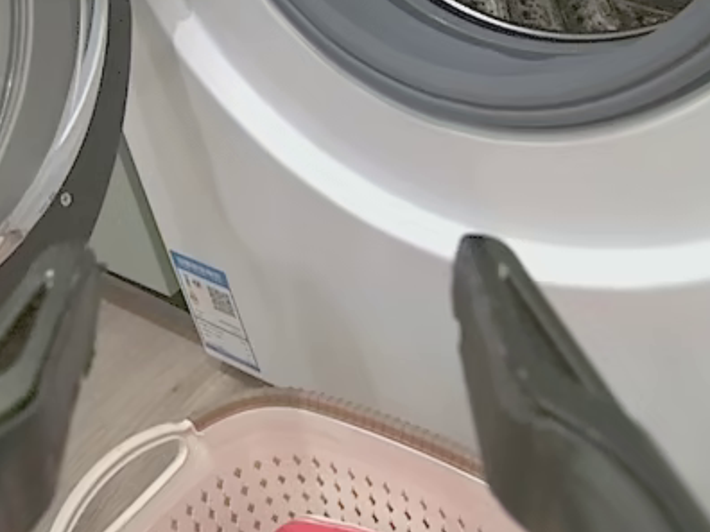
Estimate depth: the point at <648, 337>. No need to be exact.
Around 45 cm
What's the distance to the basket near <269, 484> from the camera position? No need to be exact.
Around 58 cm
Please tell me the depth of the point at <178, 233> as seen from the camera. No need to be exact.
Around 68 cm
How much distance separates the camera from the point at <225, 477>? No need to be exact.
Around 57 cm
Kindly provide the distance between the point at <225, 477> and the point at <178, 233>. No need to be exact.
Around 20 cm
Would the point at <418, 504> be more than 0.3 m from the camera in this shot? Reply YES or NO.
YES
